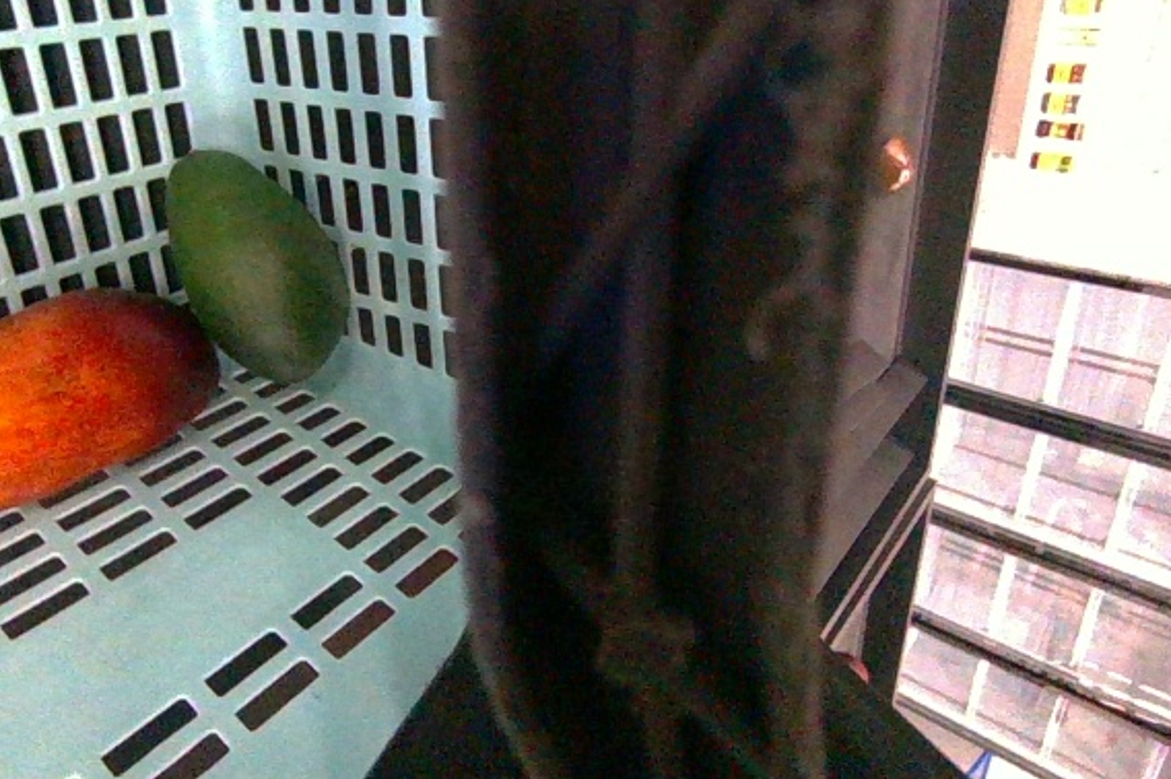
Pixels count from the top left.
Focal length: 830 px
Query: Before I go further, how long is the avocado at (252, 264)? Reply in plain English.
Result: Maybe 8.7 cm.
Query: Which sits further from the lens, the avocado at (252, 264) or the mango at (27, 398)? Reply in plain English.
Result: My answer is the avocado.
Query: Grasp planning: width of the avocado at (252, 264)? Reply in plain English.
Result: 5.6 cm
